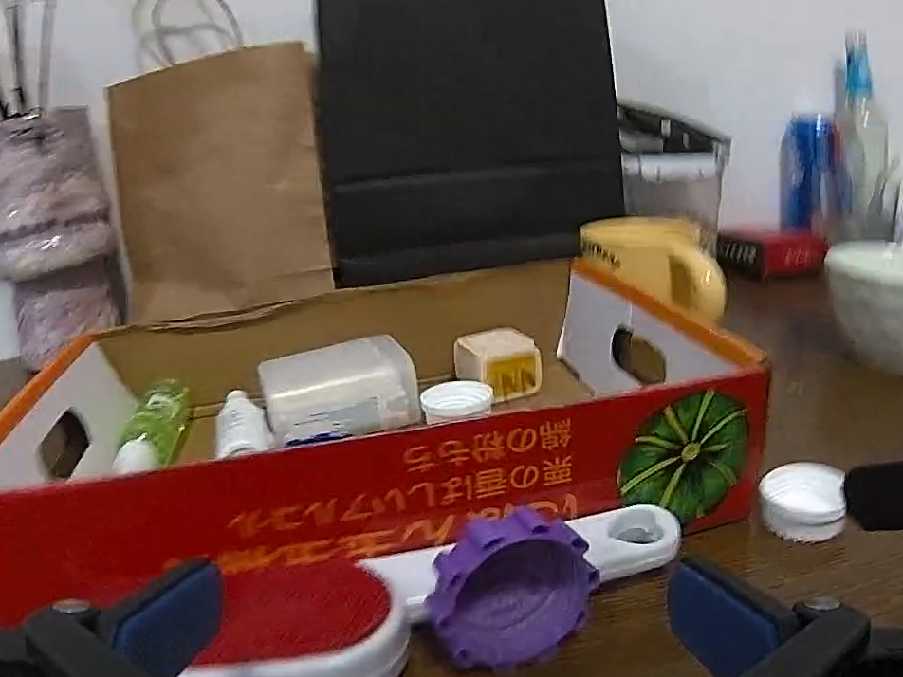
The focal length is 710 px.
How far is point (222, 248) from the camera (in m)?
0.62
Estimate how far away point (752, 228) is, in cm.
73.1
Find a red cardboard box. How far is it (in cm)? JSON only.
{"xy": [648, 404], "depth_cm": 25.2}
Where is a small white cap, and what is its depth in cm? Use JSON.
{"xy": [801, 494], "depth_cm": 27.1}
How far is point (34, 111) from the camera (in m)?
0.52
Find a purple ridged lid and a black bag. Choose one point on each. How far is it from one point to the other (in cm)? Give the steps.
Purple ridged lid: pixel (506, 601), depth: about 21.9 cm
Black bag: pixel (469, 130), depth: about 57.5 cm
Offset across the image: about 28.7 cm
Depth offset = 57.5 - 21.9 = 35.6 cm
Total distance = sqrt(offset across the image^2 + depth offset^2) = sqrt(28.7^2 + 35.6^2) = 45.7 cm
